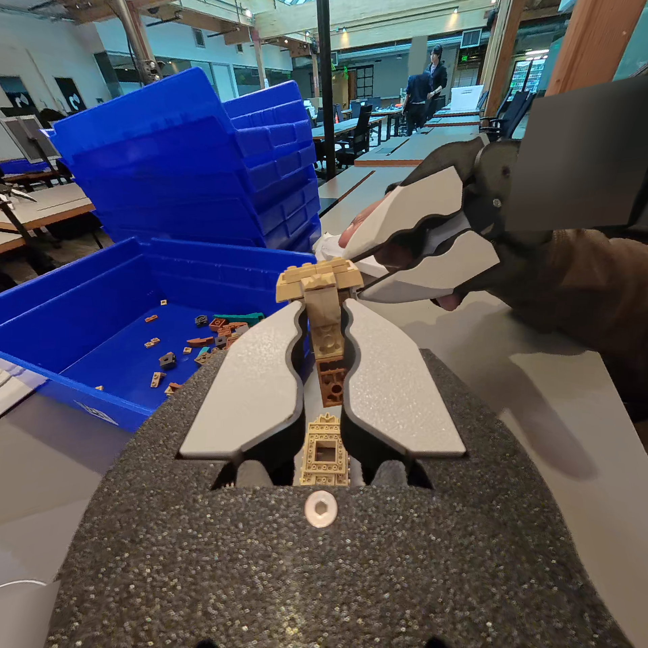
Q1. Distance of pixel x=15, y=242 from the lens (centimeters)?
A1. 113.4 cm

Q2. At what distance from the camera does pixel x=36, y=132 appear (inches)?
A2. 87.2 in

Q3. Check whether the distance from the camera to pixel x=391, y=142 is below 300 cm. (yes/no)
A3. Yes

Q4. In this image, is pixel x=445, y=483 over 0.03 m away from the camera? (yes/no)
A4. Yes

